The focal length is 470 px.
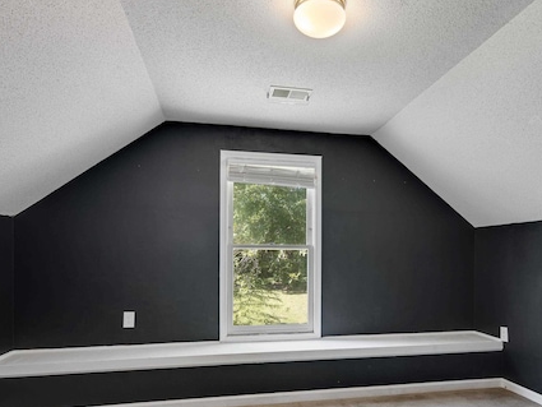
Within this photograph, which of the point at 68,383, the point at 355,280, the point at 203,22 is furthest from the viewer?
the point at 355,280

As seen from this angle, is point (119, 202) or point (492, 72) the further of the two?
point (119, 202)

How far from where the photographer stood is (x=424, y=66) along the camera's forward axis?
110 inches

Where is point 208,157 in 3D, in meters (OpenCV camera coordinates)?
(-0.53, -0.40, 4.20)

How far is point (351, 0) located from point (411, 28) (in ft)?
1.36

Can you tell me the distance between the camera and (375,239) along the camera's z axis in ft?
14.3

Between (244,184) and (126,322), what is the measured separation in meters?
1.53

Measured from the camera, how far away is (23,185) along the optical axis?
3.44 m

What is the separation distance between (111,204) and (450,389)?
328 cm

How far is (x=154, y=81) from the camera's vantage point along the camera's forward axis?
10.5 ft

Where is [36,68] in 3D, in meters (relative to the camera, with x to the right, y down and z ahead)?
(-1.07, -0.62, 2.31)

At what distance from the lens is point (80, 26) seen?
2203mm

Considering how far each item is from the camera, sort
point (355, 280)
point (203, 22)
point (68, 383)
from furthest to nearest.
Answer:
point (355, 280) → point (68, 383) → point (203, 22)

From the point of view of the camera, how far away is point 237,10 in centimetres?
229

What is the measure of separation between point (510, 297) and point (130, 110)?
11.2ft

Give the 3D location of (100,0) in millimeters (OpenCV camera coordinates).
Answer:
(-721, -863, 2134)

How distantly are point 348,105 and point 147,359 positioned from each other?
7.94 feet

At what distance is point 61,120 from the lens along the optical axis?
2.92 meters

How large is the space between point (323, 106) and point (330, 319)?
74.7 inches

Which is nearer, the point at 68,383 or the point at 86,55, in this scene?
the point at 86,55

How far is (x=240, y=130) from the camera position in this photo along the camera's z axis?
4.26 metres

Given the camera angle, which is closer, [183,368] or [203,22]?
[203,22]

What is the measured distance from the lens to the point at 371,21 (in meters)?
2.31
